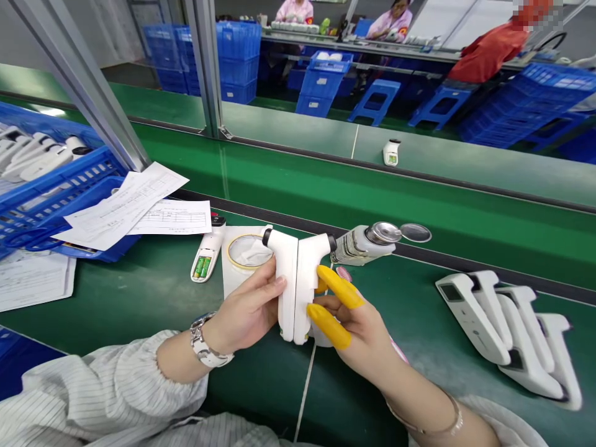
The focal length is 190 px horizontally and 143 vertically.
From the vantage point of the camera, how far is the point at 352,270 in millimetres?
384

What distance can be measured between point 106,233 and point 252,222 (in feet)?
0.81

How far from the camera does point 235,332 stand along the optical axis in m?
0.17

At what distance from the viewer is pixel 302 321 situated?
195 mm

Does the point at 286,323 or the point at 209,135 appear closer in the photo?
the point at 286,323

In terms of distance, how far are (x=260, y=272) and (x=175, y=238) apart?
0.685 ft

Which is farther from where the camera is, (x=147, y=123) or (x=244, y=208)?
(x=147, y=123)

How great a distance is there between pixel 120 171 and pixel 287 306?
0.48 metres

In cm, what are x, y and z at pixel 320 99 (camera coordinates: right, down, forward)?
(22.4, -187.5, 234.9)

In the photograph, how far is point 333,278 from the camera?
21.1cm

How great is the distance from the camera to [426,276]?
41.3 centimetres

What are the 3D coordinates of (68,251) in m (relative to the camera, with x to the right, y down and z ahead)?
(-0.331, 0.054, 0.213)

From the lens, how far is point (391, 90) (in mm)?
2346

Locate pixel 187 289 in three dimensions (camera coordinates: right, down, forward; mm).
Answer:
(-177, 142, 280)

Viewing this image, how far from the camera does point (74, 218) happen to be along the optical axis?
0.828 feet

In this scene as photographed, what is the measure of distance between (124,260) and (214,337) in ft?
0.83

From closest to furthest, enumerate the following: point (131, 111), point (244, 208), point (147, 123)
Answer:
1. point (244, 208)
2. point (147, 123)
3. point (131, 111)

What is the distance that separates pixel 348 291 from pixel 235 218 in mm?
273

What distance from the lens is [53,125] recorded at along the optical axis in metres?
0.34

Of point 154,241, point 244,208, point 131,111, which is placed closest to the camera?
point 154,241

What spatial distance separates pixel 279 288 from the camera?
0.643 feet

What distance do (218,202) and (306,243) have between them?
276 mm

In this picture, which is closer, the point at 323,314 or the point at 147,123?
the point at 323,314
